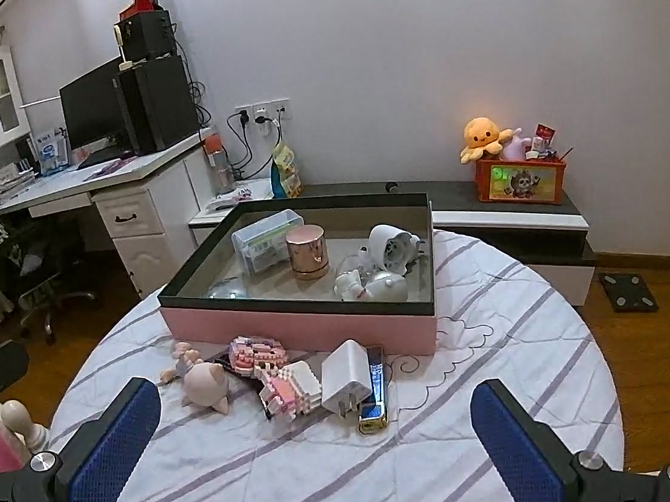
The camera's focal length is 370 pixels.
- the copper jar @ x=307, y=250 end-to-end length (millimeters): 64
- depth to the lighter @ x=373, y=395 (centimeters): 28
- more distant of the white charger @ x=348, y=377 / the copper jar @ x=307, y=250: copper jar
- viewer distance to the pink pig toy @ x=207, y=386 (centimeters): 30
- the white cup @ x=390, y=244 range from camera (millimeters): 415
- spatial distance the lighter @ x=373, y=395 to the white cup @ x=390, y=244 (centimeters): 19
